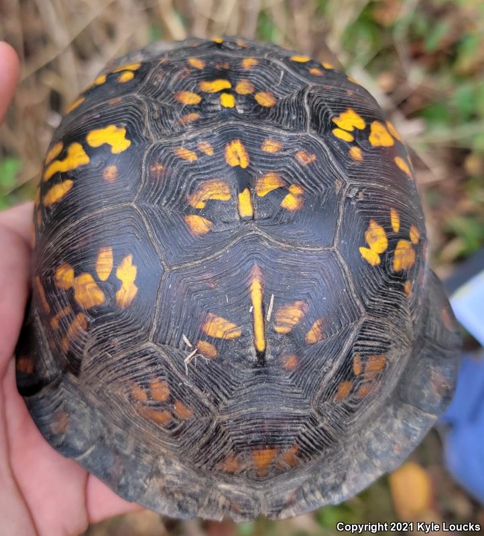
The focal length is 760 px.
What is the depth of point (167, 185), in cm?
20.1
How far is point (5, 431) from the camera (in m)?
0.242
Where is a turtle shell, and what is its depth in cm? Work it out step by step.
Pixel: (231, 285)
Endpoints: (191, 41), (271, 516)
Apparent size = sqrt((271 - 191)^2 + (516 - 41)^2) = 482 px
True size: about 13.3 cm
Distance from the camera = focal length * true size / apparent size = 760 * 13.3 / 482 = 21.0 cm
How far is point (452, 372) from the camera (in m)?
0.248
